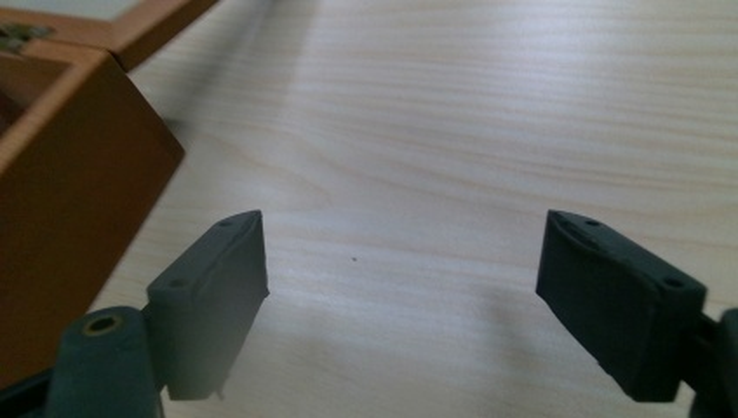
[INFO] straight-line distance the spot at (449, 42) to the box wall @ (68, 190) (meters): 0.166
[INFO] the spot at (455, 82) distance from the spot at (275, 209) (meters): 0.097
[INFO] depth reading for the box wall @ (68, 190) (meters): 0.115
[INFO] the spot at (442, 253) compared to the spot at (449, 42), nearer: spot at (442, 253)
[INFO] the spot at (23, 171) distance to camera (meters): 0.102
